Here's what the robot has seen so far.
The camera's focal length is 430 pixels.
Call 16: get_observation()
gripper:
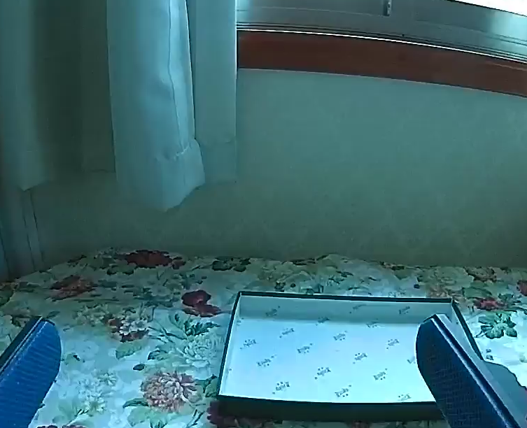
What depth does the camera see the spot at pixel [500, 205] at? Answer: Approximately 32.6 inches.
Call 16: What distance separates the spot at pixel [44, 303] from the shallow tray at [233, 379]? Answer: Approximately 13.1 inches.
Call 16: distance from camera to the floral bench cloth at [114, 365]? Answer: Approximately 19.9 inches.
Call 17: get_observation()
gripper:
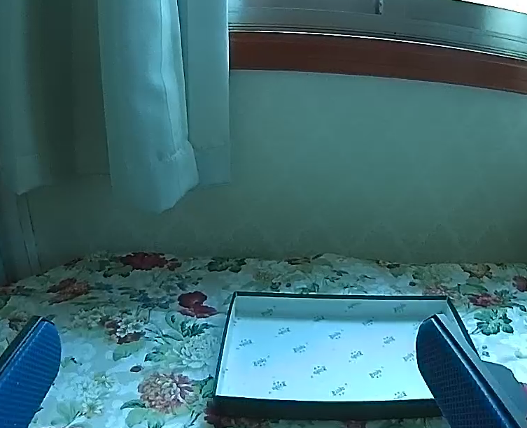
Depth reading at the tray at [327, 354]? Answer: Approximately 21.7 inches.
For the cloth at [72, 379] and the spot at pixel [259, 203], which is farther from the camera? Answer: The spot at pixel [259, 203].
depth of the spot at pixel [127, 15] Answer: Approximately 20.3 inches.
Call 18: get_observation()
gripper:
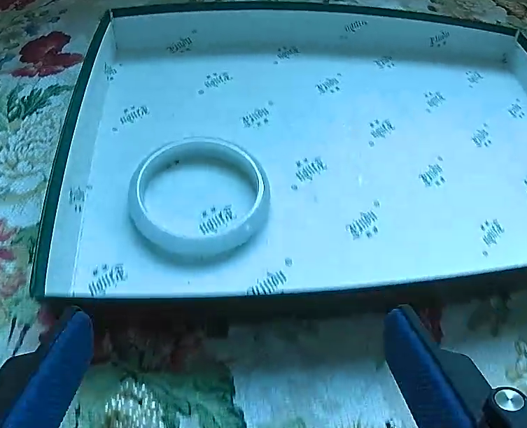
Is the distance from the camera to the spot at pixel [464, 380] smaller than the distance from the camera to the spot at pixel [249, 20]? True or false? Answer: True.
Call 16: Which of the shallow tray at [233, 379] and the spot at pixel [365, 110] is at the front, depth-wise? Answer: The shallow tray at [233, 379].
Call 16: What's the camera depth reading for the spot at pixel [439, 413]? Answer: Approximately 16.9 inches.
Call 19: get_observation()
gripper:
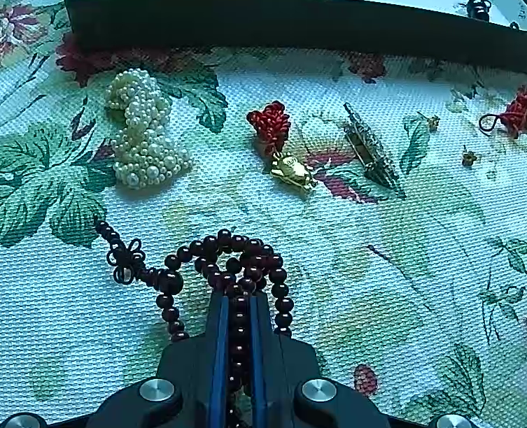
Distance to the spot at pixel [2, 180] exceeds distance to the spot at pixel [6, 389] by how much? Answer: Approximately 1.6 inches.
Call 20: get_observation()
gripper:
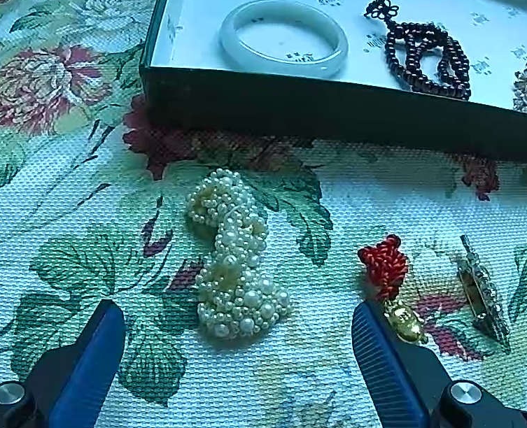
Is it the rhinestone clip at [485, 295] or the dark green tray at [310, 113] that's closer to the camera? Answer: The rhinestone clip.
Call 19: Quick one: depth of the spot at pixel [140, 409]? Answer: Approximately 2.8 inches.
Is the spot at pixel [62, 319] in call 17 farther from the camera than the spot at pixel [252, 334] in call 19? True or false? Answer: True.
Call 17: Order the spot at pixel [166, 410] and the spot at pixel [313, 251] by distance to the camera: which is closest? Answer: The spot at pixel [166, 410].
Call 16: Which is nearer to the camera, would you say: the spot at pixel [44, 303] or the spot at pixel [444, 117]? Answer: The spot at pixel [44, 303].
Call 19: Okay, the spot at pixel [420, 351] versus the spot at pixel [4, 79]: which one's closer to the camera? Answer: The spot at pixel [420, 351].
